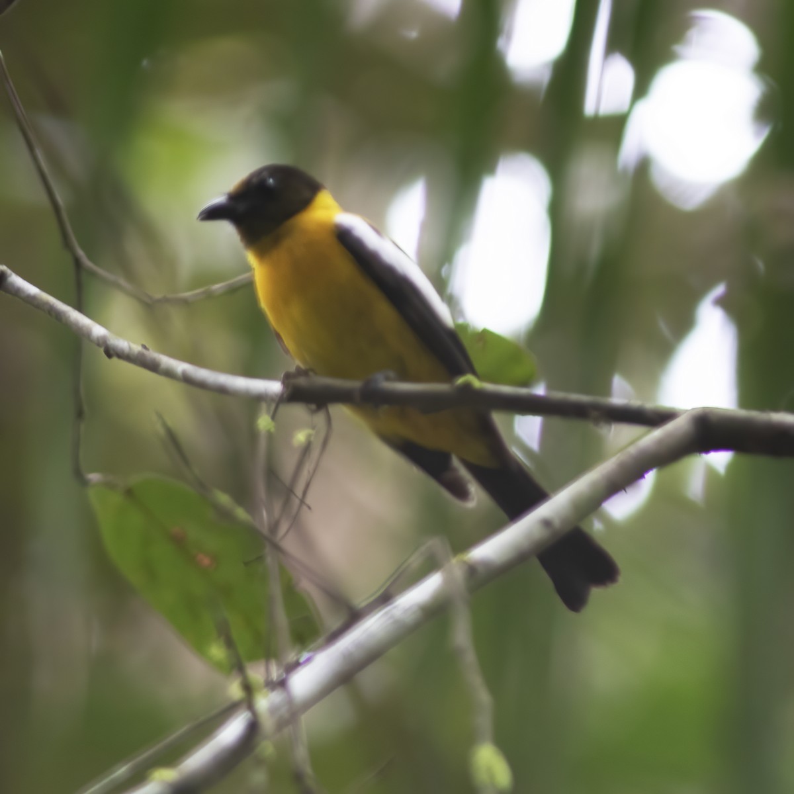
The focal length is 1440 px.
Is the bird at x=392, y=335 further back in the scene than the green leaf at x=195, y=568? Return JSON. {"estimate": true}
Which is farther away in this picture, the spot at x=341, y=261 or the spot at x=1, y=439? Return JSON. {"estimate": "spot at x=1, y=439"}
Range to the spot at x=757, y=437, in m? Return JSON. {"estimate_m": 0.313}
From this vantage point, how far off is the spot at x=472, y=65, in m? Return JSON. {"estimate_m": 0.347}
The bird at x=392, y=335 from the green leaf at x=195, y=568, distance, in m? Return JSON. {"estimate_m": 0.120}
